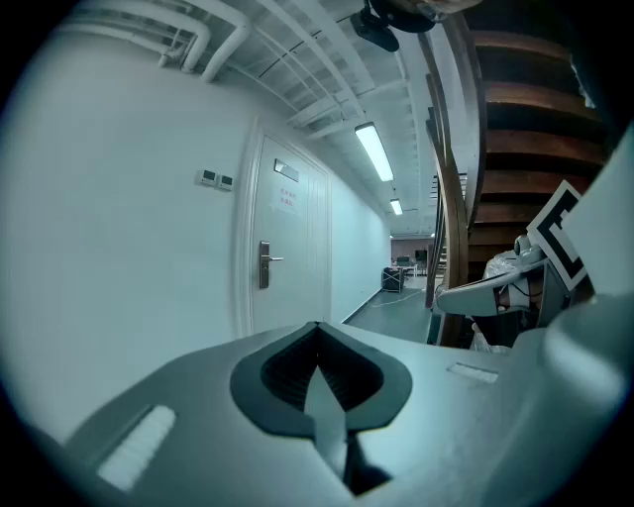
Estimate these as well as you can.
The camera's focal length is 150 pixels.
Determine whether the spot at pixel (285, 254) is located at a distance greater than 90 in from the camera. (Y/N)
N
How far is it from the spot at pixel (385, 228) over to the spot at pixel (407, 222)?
82.0 cm
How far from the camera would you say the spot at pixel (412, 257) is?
462.3 cm
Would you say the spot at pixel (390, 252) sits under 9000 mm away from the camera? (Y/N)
Y
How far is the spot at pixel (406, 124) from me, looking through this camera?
125.1 cm
